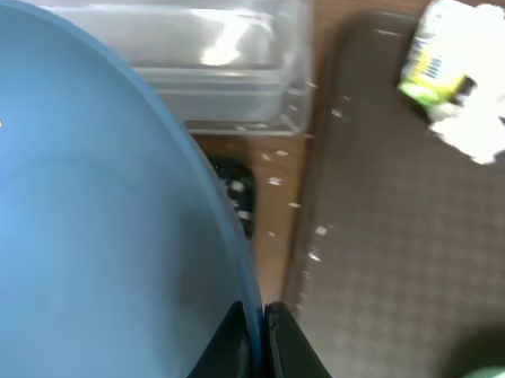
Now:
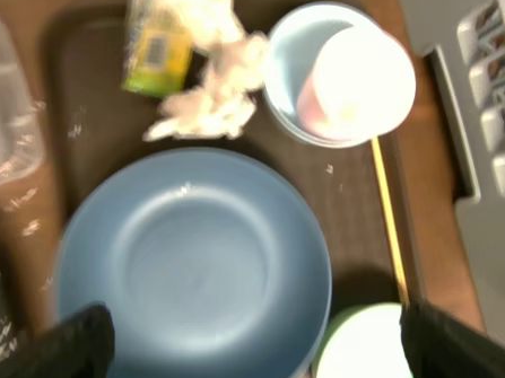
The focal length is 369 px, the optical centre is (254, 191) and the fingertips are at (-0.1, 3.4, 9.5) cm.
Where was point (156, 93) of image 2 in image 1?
[427, 101]
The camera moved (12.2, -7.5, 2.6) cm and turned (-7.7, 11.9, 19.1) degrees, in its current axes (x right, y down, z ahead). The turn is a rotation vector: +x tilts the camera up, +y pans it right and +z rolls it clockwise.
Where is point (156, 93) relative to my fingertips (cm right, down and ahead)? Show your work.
In image 1: (427, 101)
Lens distortion: small
With the camera's turn undone = (427, 101) rotated by (7.7, -11.9, -19.1) degrees = (303, 15)
Parallax in x = 303 - 156 = 147 px
Pixels from centre = 303 - 254 = 49 px
Depth = (focal length * move right - pixels from centre * move ahead) / parallax = (369 * 12.2 - 49 * 2.6) / 147 = (4501.8 - 127.4) / 147 = 4374.4 / 147 = 29.8 cm
Right of the camera = (x - centre x) * depth / focal length = (156 - 254) * 29.8 / 369 = -7.9 cm
Down from the camera = (y - centre y) * depth / focal length = (93 - 191) * 29.8 / 369 = -7.9 cm
Offset = (right, down, depth) - fingertips = (-7.9, -7.9, 29.8) - (-0.1, 3.4, 9.5) = (-7.8, -11.3, 20.3) cm
Would closing now pinch that exact spot? no
